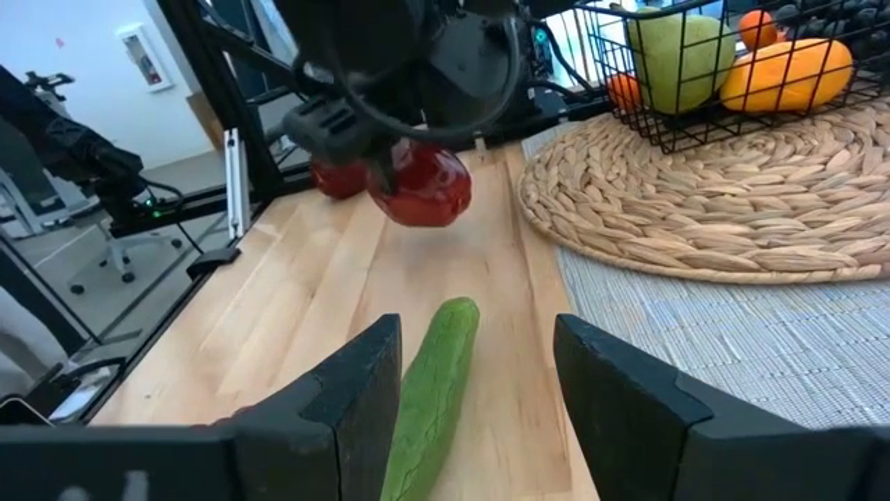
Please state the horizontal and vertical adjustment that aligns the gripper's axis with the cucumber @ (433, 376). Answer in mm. left by 15 millimeters / down by 85 millimeters
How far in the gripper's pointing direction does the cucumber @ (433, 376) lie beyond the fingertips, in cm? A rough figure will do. 10 centimeters
